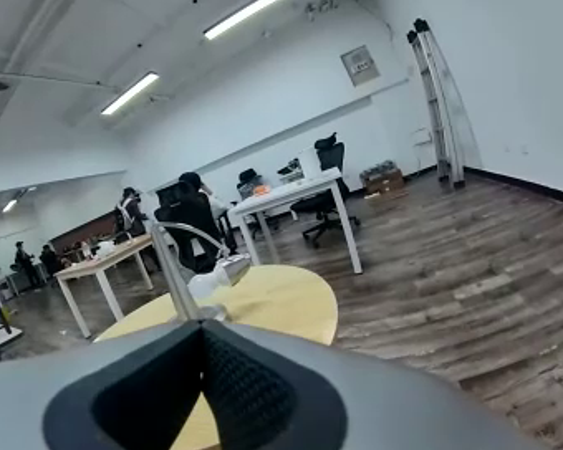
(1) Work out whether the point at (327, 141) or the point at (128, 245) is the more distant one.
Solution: The point at (327, 141).
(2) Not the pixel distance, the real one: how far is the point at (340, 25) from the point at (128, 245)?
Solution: Roughly 14.8 ft.
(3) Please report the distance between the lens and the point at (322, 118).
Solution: Roughly 13.3 ft.
